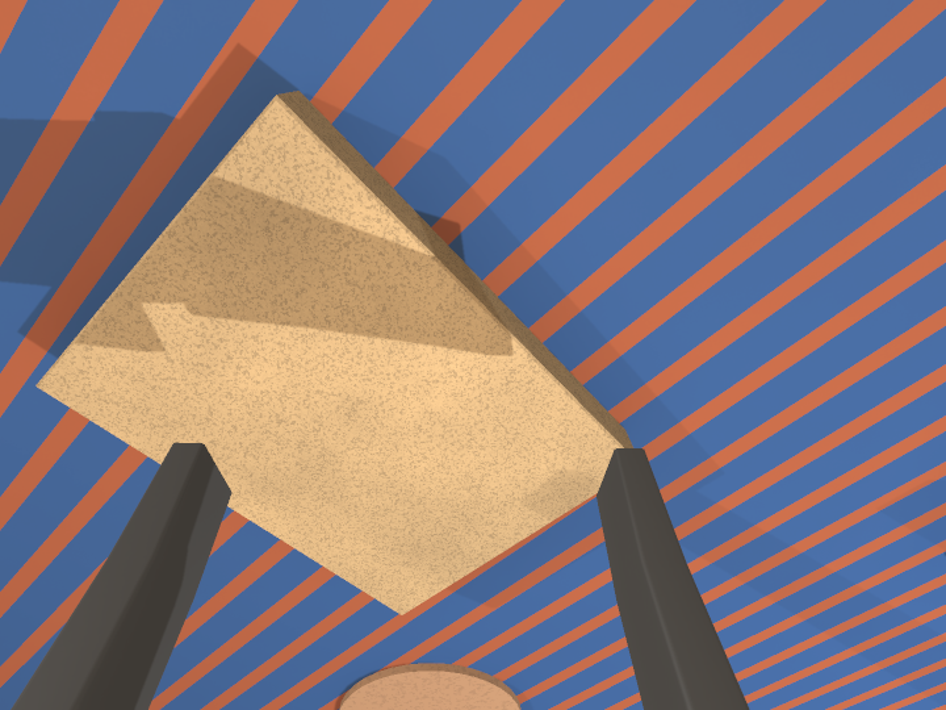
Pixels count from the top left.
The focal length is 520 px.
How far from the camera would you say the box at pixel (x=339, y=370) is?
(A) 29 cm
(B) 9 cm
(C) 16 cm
C

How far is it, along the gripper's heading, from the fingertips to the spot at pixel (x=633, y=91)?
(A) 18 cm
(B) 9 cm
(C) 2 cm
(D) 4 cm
B

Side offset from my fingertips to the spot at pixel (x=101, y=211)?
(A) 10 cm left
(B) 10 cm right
A

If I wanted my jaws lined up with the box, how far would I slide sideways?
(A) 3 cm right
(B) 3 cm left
B

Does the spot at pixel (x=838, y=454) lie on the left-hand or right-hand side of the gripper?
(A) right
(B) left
A

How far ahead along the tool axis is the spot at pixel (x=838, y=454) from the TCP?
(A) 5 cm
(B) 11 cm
A

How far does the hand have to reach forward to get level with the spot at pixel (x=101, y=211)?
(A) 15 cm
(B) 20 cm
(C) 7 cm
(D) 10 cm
C

